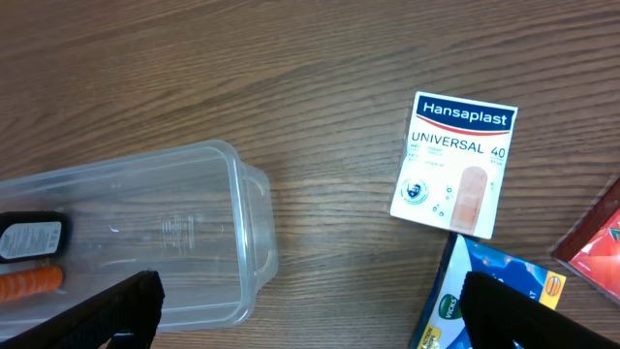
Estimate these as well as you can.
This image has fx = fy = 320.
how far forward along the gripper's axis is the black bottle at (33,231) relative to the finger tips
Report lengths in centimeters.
19
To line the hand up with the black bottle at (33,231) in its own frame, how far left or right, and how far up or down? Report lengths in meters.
left: 0.29 / down: 0.12
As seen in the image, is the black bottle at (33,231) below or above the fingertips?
above
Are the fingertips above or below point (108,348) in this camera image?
above
